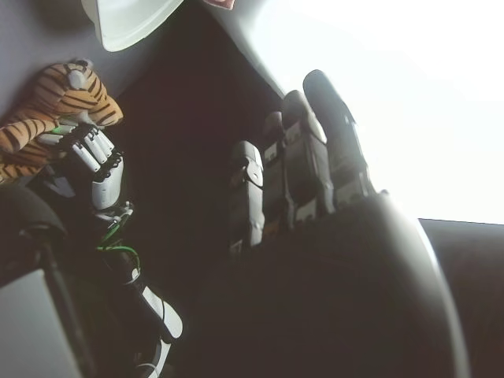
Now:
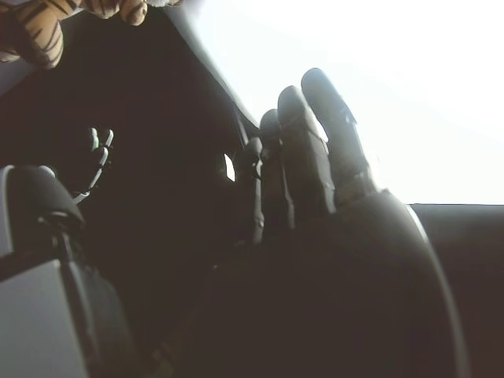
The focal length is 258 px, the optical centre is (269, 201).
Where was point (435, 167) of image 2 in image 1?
out of view
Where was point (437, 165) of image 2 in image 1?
out of view
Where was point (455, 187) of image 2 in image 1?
out of view
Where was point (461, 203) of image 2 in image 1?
out of view
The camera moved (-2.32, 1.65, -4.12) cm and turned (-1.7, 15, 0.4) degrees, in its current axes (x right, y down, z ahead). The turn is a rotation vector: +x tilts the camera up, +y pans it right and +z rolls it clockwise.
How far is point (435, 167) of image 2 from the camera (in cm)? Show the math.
In image 1: out of view, so can't triangulate
Estimated depth ≈ 59.9 cm
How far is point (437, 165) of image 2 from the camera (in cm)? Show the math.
In image 1: out of view, so can't triangulate
Estimated depth ≈ 59.5 cm
